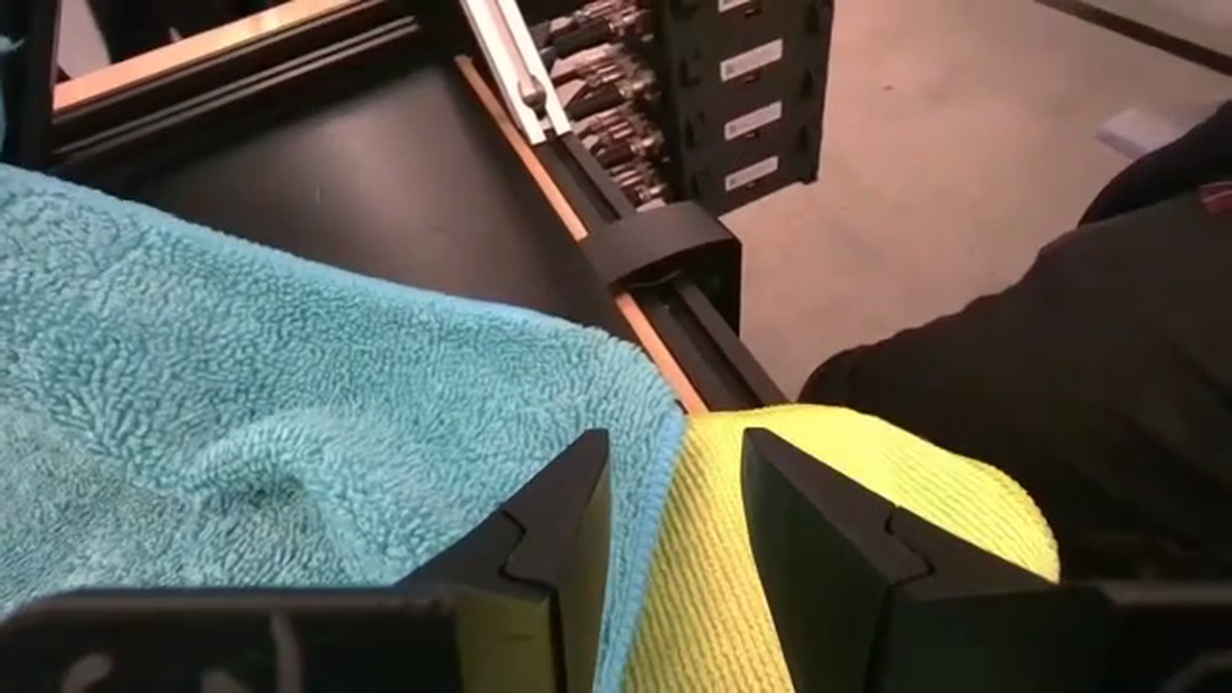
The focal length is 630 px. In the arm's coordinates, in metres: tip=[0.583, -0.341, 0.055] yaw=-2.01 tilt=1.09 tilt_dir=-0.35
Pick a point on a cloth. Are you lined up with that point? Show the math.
Cloth: at (707, 641)
Spot straight below the gripper: (695, 546)
Error right in the image: about 0.000 m
Error up in the image: about -0.019 m
Image right, in the arm's axes = (cos(yaw), sin(yaw)) = (cos(-2.01), sin(-2.01)) = (-0.425, -0.905)
Image up, in the arm's axes = (-sin(yaw), cos(yaw)) = (0.905, -0.425)
Move = error right * image right + error up * image up = 0.000 * (-0.425, -0.905) + (-0.019) * (0.905, -0.425) = (-0.017, 0.008) m
Target = tip + move = (0.583, -0.341) + (-0.017, 0.008) = (0.566, -0.333) m
Length of the move = sqrt((-0.017)^2 + 0.008^2) = 0.019 m
Lined up (within 0.02 m)? 0.019 < 0.02, so yes
